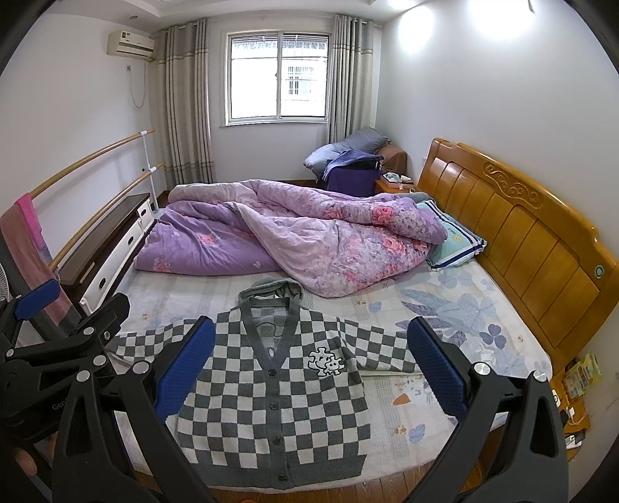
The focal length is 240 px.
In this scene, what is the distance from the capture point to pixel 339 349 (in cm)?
76.0

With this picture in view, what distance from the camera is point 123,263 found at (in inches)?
65.52

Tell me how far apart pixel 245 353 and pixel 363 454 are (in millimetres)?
499

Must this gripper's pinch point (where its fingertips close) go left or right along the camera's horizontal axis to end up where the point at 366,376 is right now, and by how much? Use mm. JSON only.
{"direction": "right", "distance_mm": 181}

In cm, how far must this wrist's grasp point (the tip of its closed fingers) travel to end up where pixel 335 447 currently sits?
62.9

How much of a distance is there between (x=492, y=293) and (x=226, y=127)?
129.21 inches

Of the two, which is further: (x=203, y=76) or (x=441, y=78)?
(x=203, y=76)

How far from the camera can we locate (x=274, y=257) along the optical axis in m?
1.086

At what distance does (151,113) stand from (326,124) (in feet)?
7.871

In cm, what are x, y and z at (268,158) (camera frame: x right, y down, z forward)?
(-58.1, -129.3, 301.2)

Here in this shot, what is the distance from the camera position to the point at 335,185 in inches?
89.20

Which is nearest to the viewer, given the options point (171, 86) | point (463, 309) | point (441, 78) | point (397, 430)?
point (397, 430)

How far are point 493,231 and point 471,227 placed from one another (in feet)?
0.629

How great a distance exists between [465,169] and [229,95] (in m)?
2.859

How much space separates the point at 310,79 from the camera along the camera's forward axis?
2.524 m

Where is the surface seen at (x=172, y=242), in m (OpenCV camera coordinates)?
(-0.722, -0.063, 1.097)

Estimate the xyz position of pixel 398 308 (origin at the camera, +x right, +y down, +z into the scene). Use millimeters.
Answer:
(378, 234, 972)

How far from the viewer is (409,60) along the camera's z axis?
1.721 m

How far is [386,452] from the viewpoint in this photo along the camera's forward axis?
1.605 ft

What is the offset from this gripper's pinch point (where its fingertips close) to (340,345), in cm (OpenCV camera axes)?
(9.7, 27.2, 64.3)

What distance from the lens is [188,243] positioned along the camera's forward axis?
43.81 inches

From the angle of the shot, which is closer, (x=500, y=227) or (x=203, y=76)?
(x=500, y=227)

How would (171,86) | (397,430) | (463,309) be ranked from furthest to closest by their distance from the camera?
1. (171,86)
2. (463,309)
3. (397,430)

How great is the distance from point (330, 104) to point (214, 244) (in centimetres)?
248.2

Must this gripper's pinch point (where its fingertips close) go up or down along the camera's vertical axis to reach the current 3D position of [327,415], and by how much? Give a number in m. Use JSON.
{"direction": "down", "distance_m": 0.432}

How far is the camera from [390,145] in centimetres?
245.7
